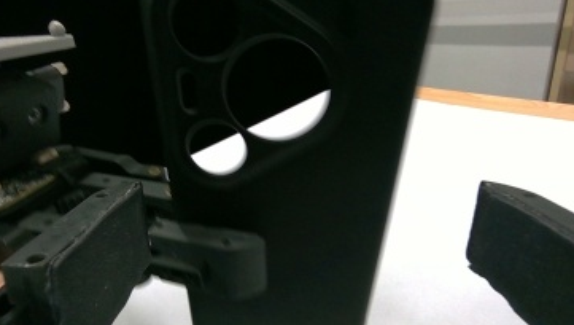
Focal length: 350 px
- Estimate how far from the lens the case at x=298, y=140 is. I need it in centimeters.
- 9.2 centimeters
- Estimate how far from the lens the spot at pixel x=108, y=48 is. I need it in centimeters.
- 115.2 centimeters
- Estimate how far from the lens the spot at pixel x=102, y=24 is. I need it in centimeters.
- 111.9 centimeters
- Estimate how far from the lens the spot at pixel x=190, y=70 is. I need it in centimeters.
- 8.3 centimeters
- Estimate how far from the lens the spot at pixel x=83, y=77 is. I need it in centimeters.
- 113.4 centimeters
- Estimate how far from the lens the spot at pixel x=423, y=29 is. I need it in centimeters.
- 8.1 centimeters
